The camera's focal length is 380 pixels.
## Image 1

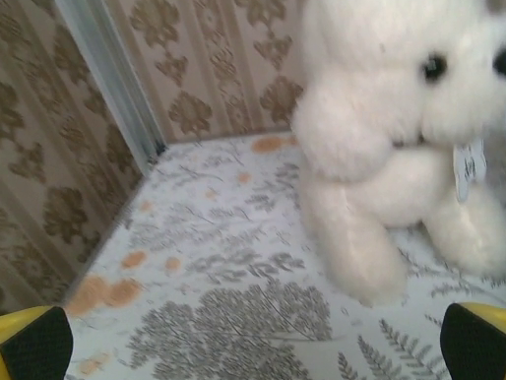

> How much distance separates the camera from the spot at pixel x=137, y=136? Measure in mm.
About 550 mm from the camera.
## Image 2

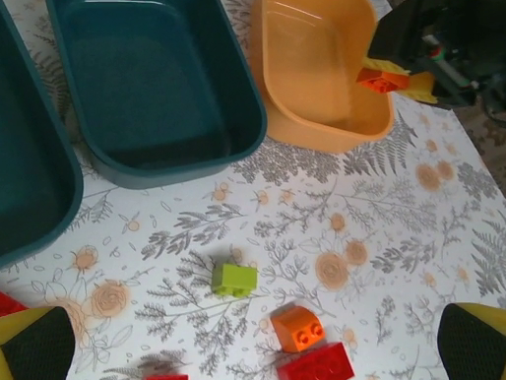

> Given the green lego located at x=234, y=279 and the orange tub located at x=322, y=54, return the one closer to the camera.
The green lego sits closer.
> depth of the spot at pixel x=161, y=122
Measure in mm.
384 mm.
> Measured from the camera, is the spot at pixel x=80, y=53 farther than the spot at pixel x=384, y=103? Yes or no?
No.
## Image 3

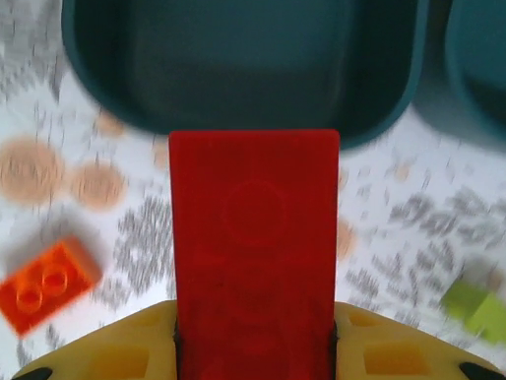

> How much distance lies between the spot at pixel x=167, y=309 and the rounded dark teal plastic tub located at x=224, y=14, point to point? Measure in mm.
It's about 196 mm.
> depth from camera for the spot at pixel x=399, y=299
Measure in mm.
254 mm.
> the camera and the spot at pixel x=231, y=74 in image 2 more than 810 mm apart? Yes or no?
No.
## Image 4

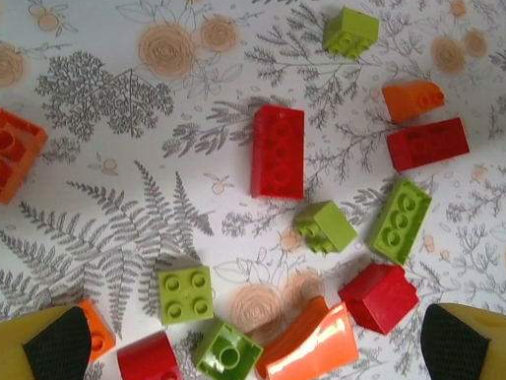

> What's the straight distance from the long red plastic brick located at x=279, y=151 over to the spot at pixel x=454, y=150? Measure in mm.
I'd say 158 mm.
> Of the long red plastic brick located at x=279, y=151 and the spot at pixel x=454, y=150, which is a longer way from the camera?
That's the spot at pixel x=454, y=150.
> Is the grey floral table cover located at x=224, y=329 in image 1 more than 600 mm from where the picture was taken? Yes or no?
No.
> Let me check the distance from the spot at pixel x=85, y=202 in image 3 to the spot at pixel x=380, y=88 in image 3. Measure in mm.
Roughly 180 mm in a straight line.
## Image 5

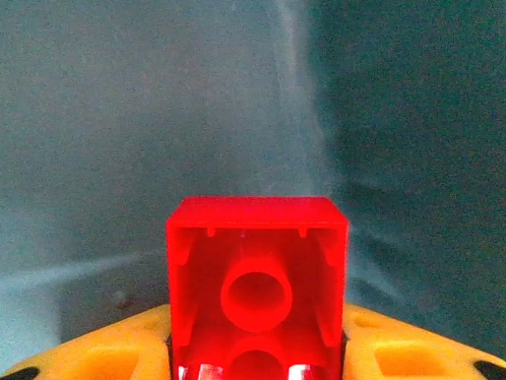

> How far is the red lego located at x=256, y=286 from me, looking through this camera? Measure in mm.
It's about 75 mm away.
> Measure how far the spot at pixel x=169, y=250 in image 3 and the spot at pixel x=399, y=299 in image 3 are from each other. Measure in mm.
153 mm
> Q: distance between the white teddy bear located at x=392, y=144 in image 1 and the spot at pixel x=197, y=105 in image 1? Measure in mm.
roughly 380 mm
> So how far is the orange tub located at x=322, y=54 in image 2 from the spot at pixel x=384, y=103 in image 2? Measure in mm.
Looks like 125 mm.
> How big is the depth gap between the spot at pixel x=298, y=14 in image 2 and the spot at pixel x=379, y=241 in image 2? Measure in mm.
Something like 76 mm.
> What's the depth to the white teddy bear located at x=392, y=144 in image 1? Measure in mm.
Somewhere near 210 mm.
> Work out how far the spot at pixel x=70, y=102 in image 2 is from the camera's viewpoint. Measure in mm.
I'd estimate 356 mm.
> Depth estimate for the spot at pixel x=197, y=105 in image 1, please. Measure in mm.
544 mm or so.
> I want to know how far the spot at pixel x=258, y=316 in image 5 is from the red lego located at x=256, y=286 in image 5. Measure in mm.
My estimate is 6 mm.
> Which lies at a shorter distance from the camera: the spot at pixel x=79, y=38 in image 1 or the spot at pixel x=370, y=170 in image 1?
The spot at pixel x=370, y=170 in image 1 sits closer.
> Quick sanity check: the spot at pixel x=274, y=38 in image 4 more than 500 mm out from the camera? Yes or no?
No.
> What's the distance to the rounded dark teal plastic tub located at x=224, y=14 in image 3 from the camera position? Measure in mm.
Roughly 230 mm.
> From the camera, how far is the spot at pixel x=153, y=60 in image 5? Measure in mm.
106 mm, roughly.
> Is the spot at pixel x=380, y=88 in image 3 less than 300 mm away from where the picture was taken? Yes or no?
Yes.
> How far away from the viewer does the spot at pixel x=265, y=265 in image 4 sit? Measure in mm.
Somewhere near 274 mm.
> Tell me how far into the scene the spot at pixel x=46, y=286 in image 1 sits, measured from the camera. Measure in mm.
About 410 mm from the camera.
